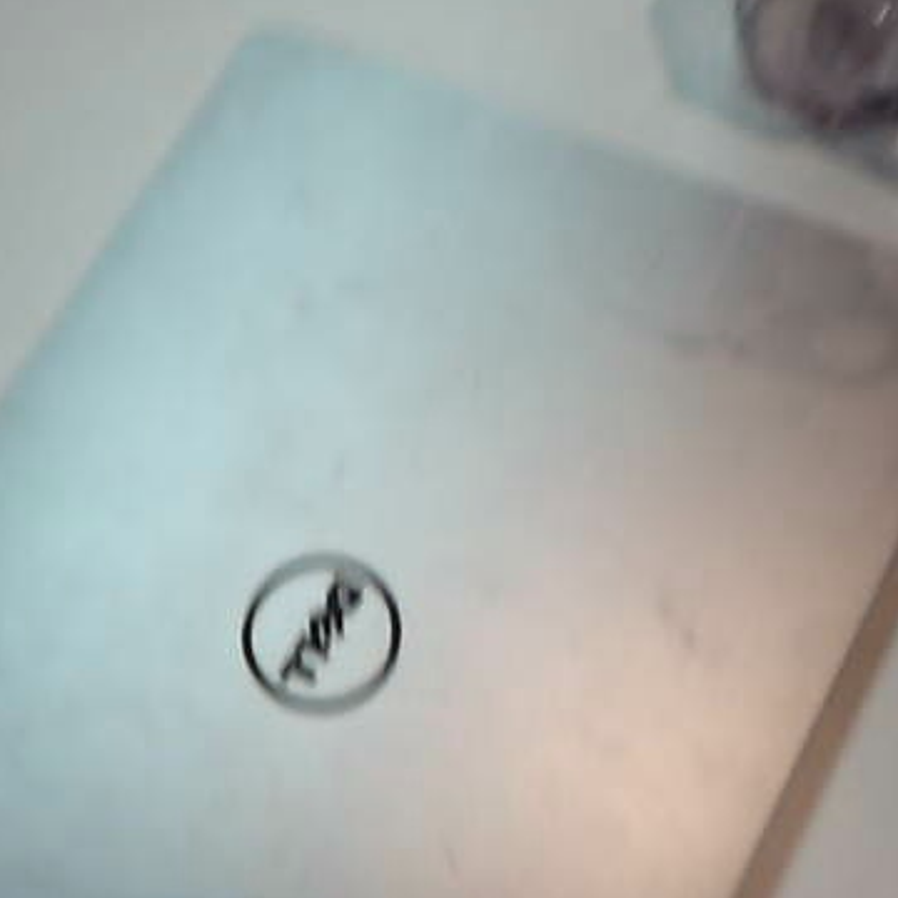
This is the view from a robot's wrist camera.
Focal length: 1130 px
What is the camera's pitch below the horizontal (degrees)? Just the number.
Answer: 68
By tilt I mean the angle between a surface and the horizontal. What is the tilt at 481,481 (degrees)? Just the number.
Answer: 0
